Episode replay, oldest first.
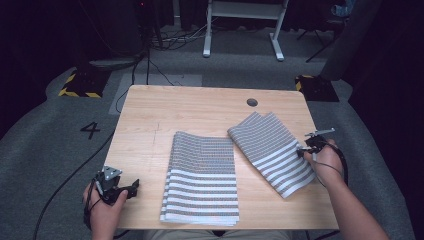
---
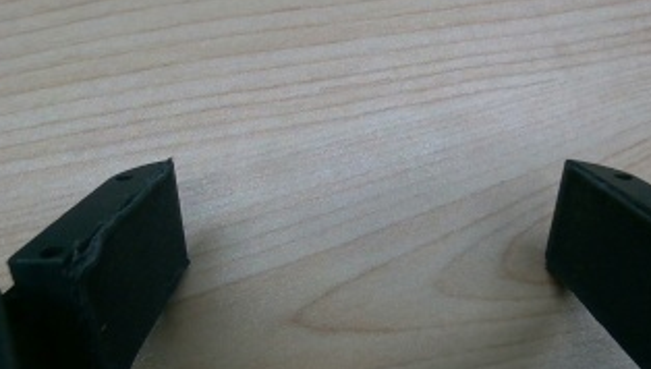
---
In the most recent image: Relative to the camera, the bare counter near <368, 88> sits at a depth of 4.8 in.
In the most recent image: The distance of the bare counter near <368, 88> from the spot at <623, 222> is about 2.8 in.
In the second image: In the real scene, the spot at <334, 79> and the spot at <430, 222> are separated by 1.9 in, point to point.
